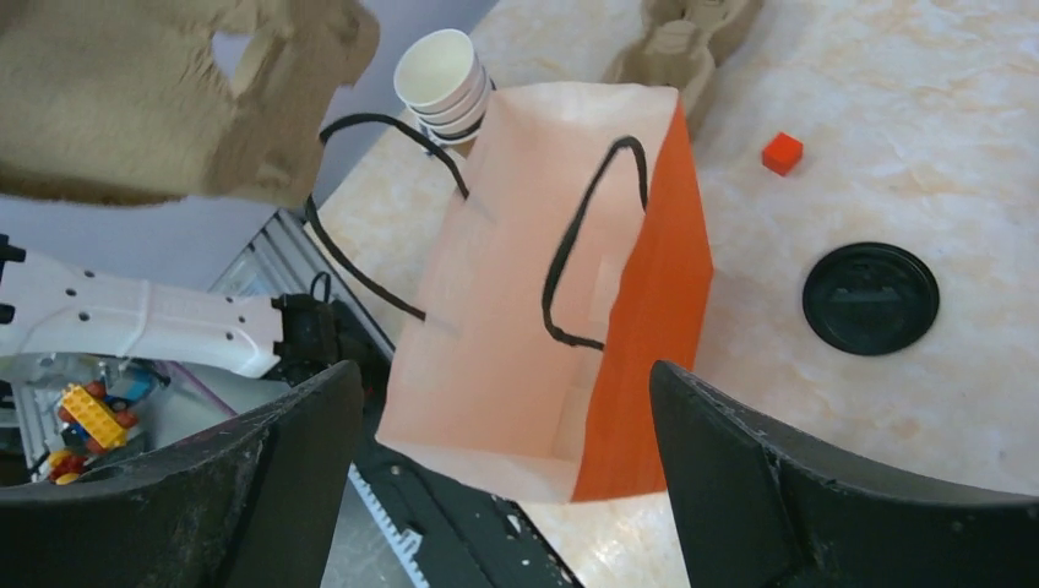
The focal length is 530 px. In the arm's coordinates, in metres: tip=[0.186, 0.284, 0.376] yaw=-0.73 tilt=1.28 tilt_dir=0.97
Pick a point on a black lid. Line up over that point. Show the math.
Black lid: at (871, 284)
Spot straight below the gripper: (606, 427)
Gap right in the picture ≈ 0.172 m
Gap up in the picture ≈ 0.134 m
Picture right, in the arm's axes = (cos(yaw), sin(yaw)) = (cos(-0.73), sin(-0.73)) = (0.745, -0.667)
Picture up, in the arm's axes = (-sin(yaw), cos(yaw)) = (0.667, 0.745)
Move = gap right × picture right + gap up × picture up = 0.172 × (0.745, -0.667) + 0.134 × (0.667, 0.745) = (0.218, -0.015) m
New position = tip + move = (0.186, 0.284) + (0.218, -0.015) = (0.404, 0.269) m
Length of the move = √(0.218² + (-0.015)²) = 0.219 m
Lined up already (within 0.02 m)? 0.219 ≥ 0.02, so no
